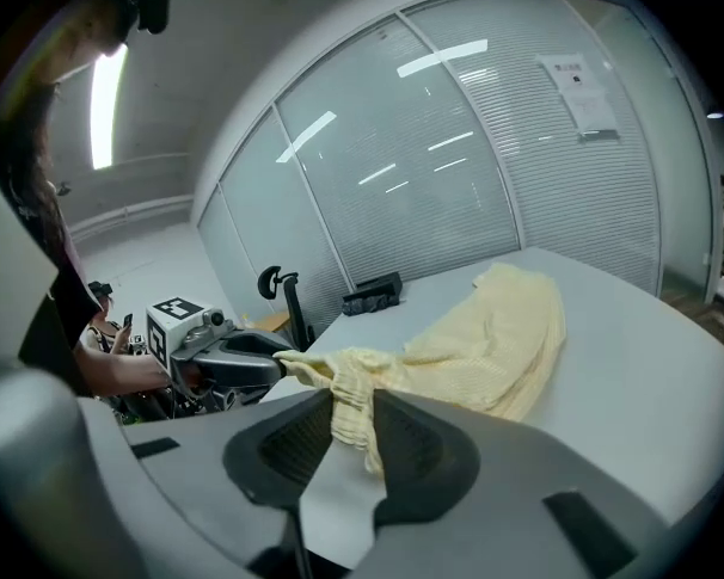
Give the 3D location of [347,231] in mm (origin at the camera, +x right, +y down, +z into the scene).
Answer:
(-94, -375, 1126)

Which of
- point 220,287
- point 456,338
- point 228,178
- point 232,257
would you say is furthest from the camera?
point 220,287

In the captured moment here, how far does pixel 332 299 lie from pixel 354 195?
761 millimetres

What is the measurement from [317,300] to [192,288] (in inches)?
77.34

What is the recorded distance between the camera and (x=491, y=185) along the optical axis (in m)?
0.707

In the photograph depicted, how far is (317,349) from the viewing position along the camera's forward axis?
59.1 cm

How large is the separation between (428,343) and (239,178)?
6.452ft

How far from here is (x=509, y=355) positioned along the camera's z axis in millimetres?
239

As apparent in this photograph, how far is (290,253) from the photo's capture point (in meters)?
1.398

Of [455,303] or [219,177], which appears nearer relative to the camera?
[455,303]

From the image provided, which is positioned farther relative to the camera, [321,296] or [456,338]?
[321,296]

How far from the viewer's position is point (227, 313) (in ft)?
7.170

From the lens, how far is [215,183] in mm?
1475

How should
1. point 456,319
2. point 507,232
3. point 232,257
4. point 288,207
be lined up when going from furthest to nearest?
point 232,257 → point 288,207 → point 507,232 → point 456,319

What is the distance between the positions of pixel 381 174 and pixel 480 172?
511 mm

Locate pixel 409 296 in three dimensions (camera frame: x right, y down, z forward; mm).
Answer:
(194, 29, 731)

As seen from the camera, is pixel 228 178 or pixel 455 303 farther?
pixel 228 178

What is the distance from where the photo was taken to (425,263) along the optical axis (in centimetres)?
99.5

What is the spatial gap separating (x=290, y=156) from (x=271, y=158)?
0.690 ft

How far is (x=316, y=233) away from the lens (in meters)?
1.227

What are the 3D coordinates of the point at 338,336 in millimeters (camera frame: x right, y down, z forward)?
(-84, 168, 632)

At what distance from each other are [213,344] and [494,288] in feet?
2.017

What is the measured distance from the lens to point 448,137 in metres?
0.700
